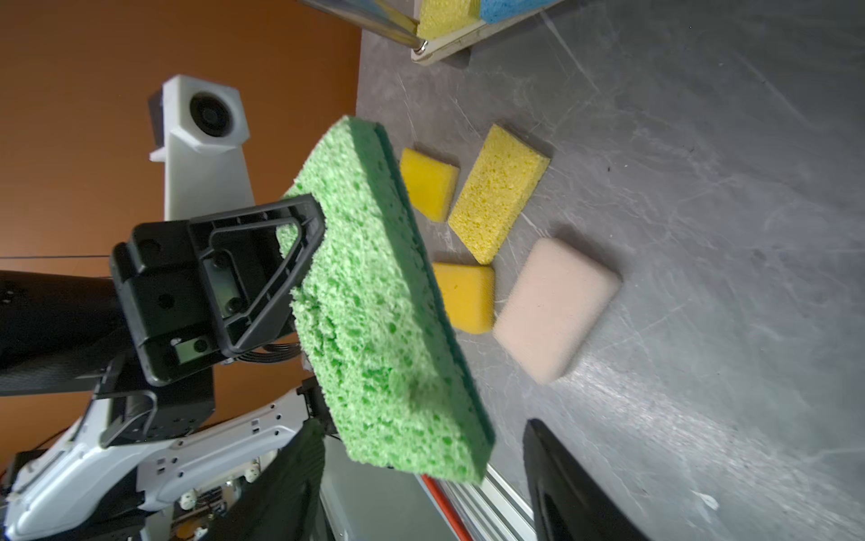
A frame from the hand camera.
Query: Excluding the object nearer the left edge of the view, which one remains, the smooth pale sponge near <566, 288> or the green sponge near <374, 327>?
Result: the smooth pale sponge
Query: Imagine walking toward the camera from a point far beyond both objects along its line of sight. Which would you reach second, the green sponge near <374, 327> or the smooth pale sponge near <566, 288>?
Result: the green sponge
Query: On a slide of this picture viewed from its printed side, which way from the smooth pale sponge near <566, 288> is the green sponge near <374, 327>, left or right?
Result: left
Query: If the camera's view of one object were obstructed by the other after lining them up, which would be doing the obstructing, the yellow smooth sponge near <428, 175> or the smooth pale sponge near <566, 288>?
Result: the smooth pale sponge
